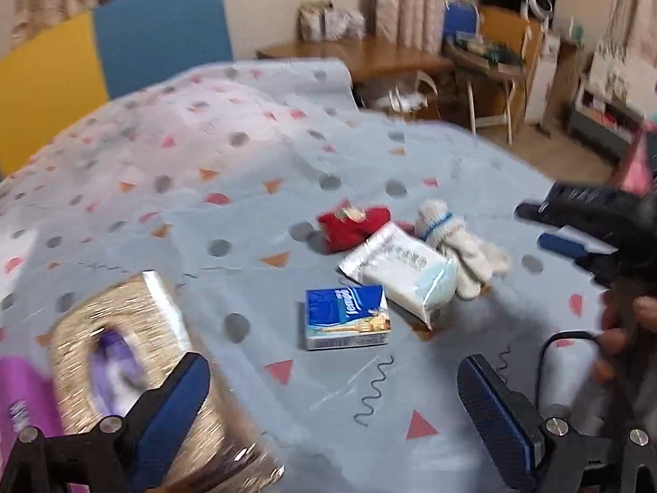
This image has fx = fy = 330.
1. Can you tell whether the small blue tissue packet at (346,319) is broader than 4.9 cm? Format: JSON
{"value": true}
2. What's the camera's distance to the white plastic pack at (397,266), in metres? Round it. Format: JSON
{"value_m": 0.32}
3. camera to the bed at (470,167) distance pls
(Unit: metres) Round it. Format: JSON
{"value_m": 0.50}
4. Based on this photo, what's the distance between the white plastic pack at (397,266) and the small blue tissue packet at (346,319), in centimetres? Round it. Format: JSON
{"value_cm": 8}
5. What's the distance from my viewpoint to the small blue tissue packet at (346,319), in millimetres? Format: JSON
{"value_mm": 286}
